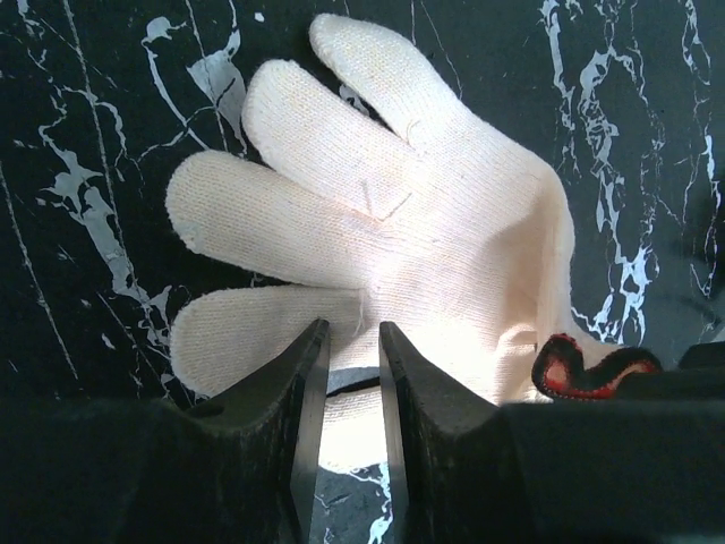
Question: Give me the range from the camera to the red-trimmed cuff at 590,373. I need it in metres. Digits only.
Answer: 0.157

Question: Which of the spot at pixel 400,374 and the spot at pixel 513,397 is at the front, depth-wise?
Answer: spot at pixel 400,374

Question: Am I right that the spot at pixel 131,93 is closer to the camera than the spot at pixel 409,456, or not? (Y/N)
Answer: N

Question: Can you tell if the spot at pixel 480,342 is closer to the camera than the spot at pixel 40,39? (Y/N)
Answer: N

Question: Along the viewing direction, how far away is the spot at pixel 435,183 (metres)? Digits only.
Answer: 0.158

Question: How far is the spot at pixel 435,183 away from the spot at pixel 480,342 (metres)? Digits only.
Answer: 0.067

